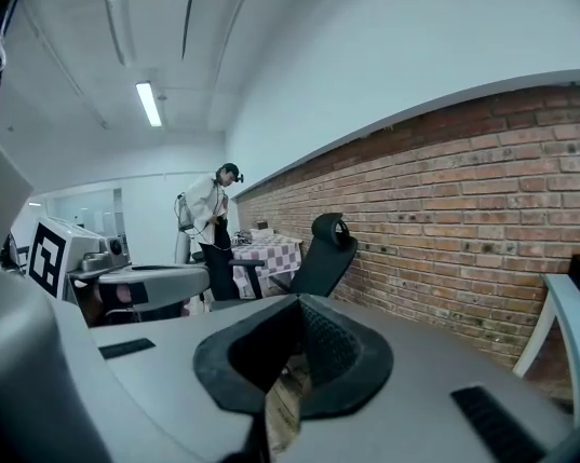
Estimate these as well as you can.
Estimate how far the surface at column 395, row 191 lies from the surface at column 211, row 239 in the physical scene. In cm, please.
Answer: 143 cm
Estimate how far the surface at column 177, row 117 lies from the surface at column 227, row 275 in the physical scene. In cm, please.
Answer: 342 cm
Estimate how far the surface at column 178, row 163 lies from the surface at column 356, row 261 in the physical scene. In cm, please.
Answer: 398 cm
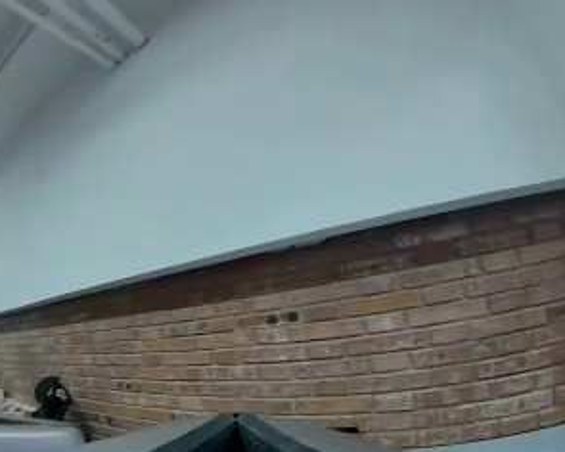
Estimate how far the surface at column 349, row 364 lies from the surface at column 472, row 184 in the physical scene. In cm, please.
Answer: 61 cm
Estimate how far the surface at column 374, row 382 lies from the surface at column 135, row 98 in the physical scene. In cm, please.
Answer: 162 cm
Estimate how far the surface at column 207, row 228 lies from the surface at column 205, row 276 in the physical scene. In cm, please.
Answer: 22 cm
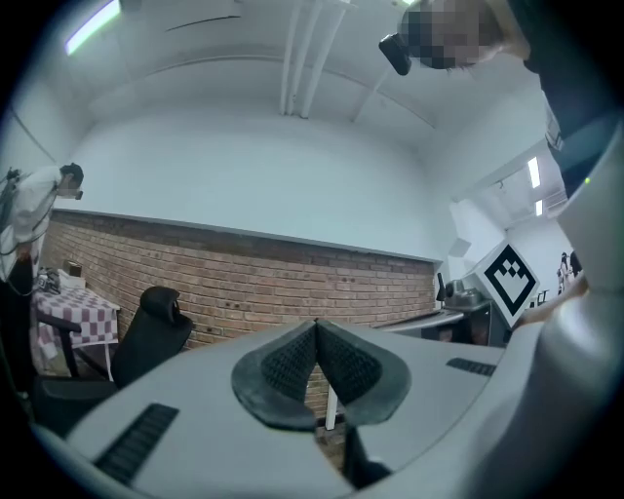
Estimate how far the surface at column 339, row 144 lies from the surface at column 269, row 124 in the physical scene. In cm, please.
Answer: 71 cm
Estimate how far the surface at column 419, row 165 lies from the surface at column 285, row 232 in the physical scene. In cm, please.
Answer: 212 cm
Estimate how far the surface at column 292, row 169 lies from the surface at column 279, row 275 in the physical scene. In cm, please.
Answer: 80 cm
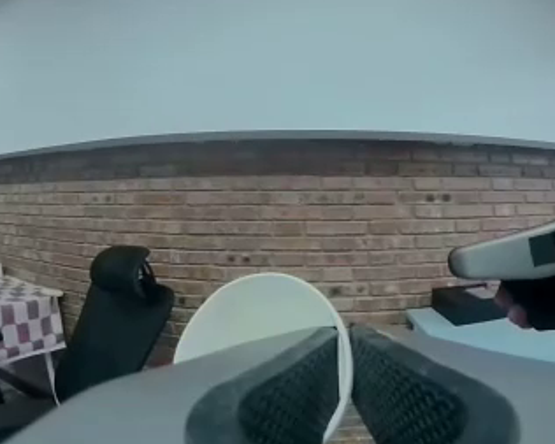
Estimate how far the surface at column 420, row 136 lies from the surface at column 510, row 232 in the physical scene. In cm, please.
Answer: 60 cm
Estimate how far the surface at column 236, row 85 lies from the surface at column 181, row 118 in the physical scene. In cm, please.
Answer: 24 cm
Estimate how far the surface at column 487, row 102 lies from the surface at column 183, row 60 in the physical scene. In cm, please.
Answer: 123 cm
